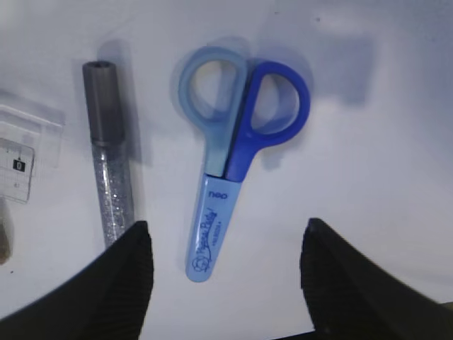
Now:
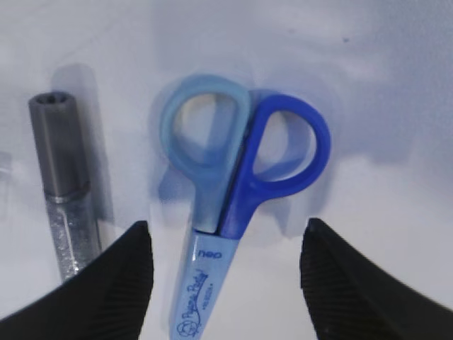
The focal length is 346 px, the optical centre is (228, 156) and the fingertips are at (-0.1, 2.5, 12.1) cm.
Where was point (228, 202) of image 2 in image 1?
[232, 151]
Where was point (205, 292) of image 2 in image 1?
[214, 229]
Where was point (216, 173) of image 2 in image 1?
[222, 127]
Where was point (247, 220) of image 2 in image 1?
[247, 166]
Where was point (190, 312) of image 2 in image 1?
[203, 248]
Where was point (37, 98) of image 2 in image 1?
[88, 64]
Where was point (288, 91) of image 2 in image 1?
[276, 59]
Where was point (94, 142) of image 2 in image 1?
[128, 102]
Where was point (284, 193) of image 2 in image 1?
[276, 142]
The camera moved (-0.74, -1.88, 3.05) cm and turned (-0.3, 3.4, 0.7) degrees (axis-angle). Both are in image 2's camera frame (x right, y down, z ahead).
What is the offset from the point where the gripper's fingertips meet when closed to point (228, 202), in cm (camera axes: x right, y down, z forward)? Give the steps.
Match in image 1: (232, 151)
Lens distortion: small
Without the rotation = (232, 151) rotated by (0.3, -3.4, -0.7) degrees = (211, 149)
Shift in y = 149 − 202 = -53 px
Pixels from centre = 149 − 156 = -7 px
Depth = (focal length × move down − pixels from centre × move ahead) ÷ shift = (346 × (-1.88) − (-7) × 3.05) ÷ (-53) = (-650.48 − (-21.35)) ÷ (-53) = -629.13 ÷ (-53) = 11.9 cm
Right of the camera = (x − centre x) × depth ÷ focal length = (228 − 228) × 11.9 ÷ 346 = 0.0 cm
Down from the camera = (y − centre y) × depth ÷ focal length = (202 − 156) × 11.9 ÷ 346 = 1.6 cm
From the fingertips = (right, down, depth) − fingertips = (0.0, 1.6, 11.9) − (-0.1, 2.5, 12.1) = (0.1, -0.9, -0.2) cm
Between the fingers? yes
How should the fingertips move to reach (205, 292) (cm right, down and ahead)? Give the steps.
Match in image 1: (214, 229)
Lens distortion: small
Without the rotation = (214, 229) rotated by (0.3, -3.4, -0.7) degrees = (194, 228)
Shift in y = 228 − 292 = -64 px
Pixels from centre = 228 − 156 = 72 px
Depth = (focal length × move down − pixels from centre × move ahead) ÷ shift = (346 × (-1.88) − 72 × 3.05) ÷ (-64) = (-650.48 − 219.6) ÷ (-64) = -870.08 ÷ (-64) = 13.6 cm
Right of the camera = (x − centre x) × depth ÷ focal length = (205 − 228) × 13.6 ÷ 346 = -0.9 cm
Down from the camera = (y − centre y) × depth ÷ focal length = (292 − 156) × 13.6 ÷ 346 = 5.3 cm
From the fingertips = (right, down, depth) − fingertips = (-0.9, 5.3, 13.6) − (-0.1, 2.5, 12.1) = (-0.8, 2.8, 1.5) cm
Between the fingers? no
